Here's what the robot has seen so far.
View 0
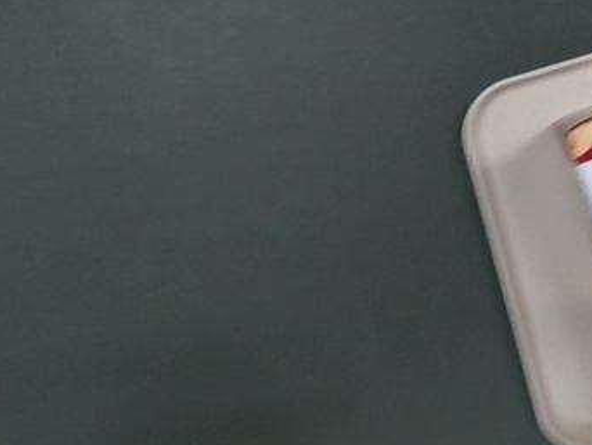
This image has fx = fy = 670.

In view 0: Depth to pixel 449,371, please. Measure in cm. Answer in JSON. {"answer_cm": 45.7}
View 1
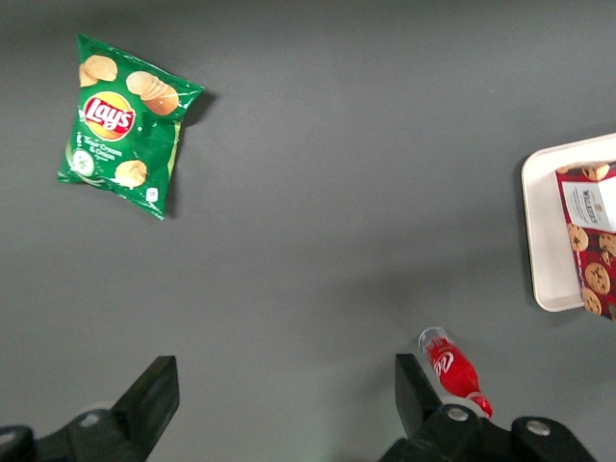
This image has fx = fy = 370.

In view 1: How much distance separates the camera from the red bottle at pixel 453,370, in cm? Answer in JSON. {"answer_cm": 52.0}
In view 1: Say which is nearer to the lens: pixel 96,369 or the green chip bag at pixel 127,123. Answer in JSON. {"answer": "green chip bag at pixel 127,123"}
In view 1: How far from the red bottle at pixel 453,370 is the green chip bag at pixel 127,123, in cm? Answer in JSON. {"answer_cm": 55.6}
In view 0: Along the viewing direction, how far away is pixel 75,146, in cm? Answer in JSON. {"answer_cm": 50.7}
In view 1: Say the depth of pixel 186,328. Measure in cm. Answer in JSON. {"answer_cm": 62.8}
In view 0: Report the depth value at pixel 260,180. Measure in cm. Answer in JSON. {"answer_cm": 47.0}
